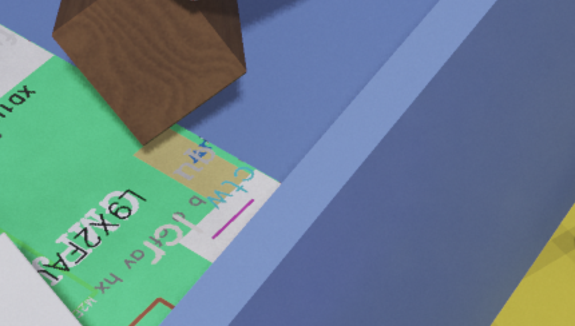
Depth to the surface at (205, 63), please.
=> 56.1 cm.
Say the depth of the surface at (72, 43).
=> 55.5 cm.
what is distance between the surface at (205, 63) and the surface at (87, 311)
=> 9.6 cm.
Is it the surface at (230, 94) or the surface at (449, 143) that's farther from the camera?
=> The surface at (230, 94).
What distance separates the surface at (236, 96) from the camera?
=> 65.0 cm.
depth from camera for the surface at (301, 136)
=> 63.3 cm.
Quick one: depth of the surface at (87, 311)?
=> 55.9 cm.
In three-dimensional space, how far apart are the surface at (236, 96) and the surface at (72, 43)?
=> 11.0 cm.
